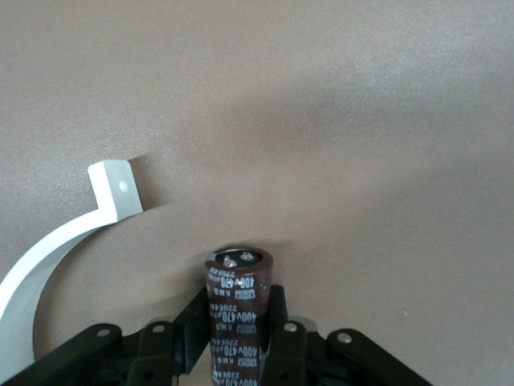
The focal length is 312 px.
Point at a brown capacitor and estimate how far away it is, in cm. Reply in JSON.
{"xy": [239, 309], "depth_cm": 12.6}
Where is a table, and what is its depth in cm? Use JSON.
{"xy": [337, 121], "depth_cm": 14.5}
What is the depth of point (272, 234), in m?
0.153
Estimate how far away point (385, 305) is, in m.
0.161
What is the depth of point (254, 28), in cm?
13.8
